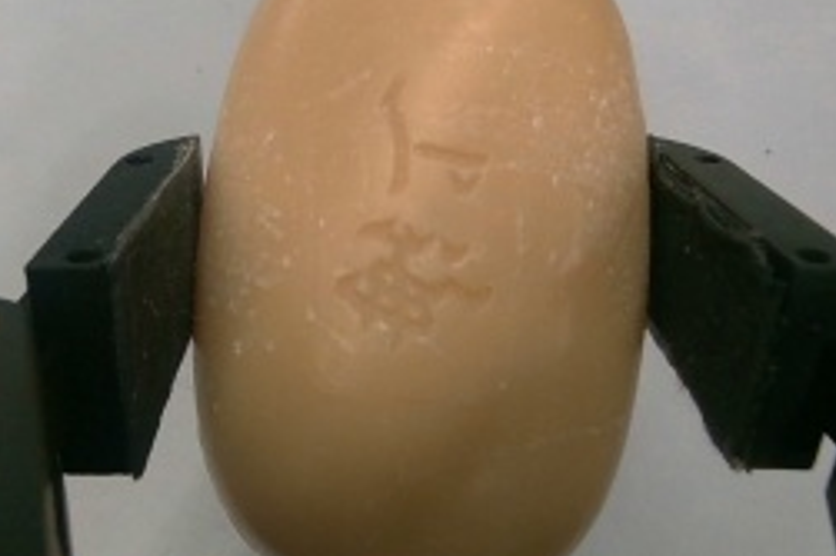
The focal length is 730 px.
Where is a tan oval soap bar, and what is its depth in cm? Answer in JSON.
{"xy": [424, 251], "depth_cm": 8.3}
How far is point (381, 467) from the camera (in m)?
0.08
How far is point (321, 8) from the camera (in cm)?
9.6
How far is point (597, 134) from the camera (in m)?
0.09
